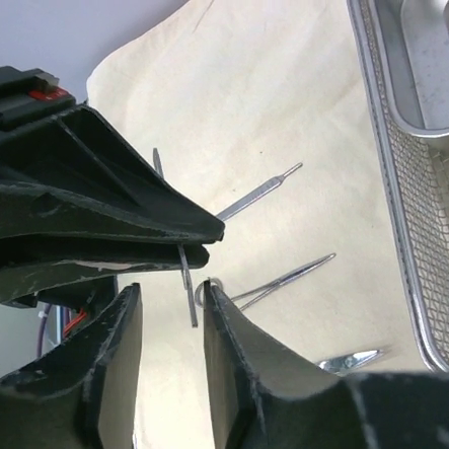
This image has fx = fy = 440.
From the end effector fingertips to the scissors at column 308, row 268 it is 0.18 meters.
